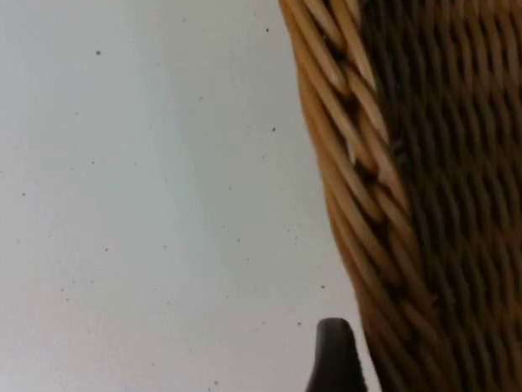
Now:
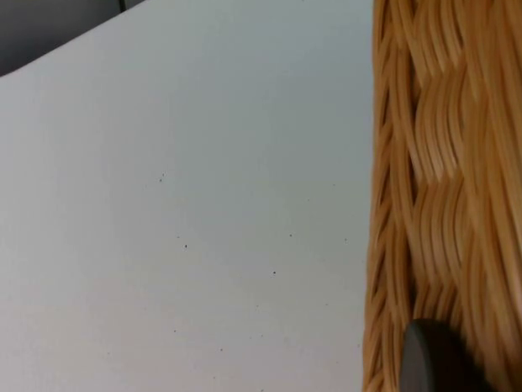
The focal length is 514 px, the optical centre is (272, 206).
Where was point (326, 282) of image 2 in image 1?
[193, 61]
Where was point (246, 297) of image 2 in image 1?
[55, 104]
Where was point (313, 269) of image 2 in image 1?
[168, 42]
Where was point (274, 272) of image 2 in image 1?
[99, 57]
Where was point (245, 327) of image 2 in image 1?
[62, 155]
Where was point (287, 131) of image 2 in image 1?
out of view
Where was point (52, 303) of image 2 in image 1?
out of view
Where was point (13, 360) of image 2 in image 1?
out of view
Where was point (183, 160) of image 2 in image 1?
out of view
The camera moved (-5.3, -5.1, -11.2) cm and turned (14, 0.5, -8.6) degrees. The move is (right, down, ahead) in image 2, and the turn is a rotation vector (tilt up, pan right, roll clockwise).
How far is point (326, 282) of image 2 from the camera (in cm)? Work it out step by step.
Same point in image 1: (193, 61)
Lens distortion: small
Corrected for the turn = (193, 61) rotated by (-14, -0.5, 8.6) degrees = (204, 180)
Shift in x = 204 - 326 = -122 px
Pixels from centre = 204 - 272 = -68 px
Depth = (focal length * move right - pixels from centre * move ahead) / shift = (514 * (-5.3) - (-68) * (-11.2)) / (-122) = (-2724.2 - 761.6) / (-122) = -3485.8 / (-122) = 28.6 cm
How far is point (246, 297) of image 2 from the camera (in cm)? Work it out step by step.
Same point in image 1: (55, 104)
Lens distortion: small
Corrected for the turn = (55, 104) rotated by (-14, -0.5, 8.6) degrees = (63, 199)
Shift in x = 63 - 246 = -183 px
Pixels from centre = 63 - 272 = -209 px
Depth = (focal length * move right - pixels from centre * move ahead) / shift = (514 * (-5.3) - (-209) * (-11.2)) / (-183) = (-2724.2 - 2340.8) / (-183) = -5065 / (-183) = 27.7 cm
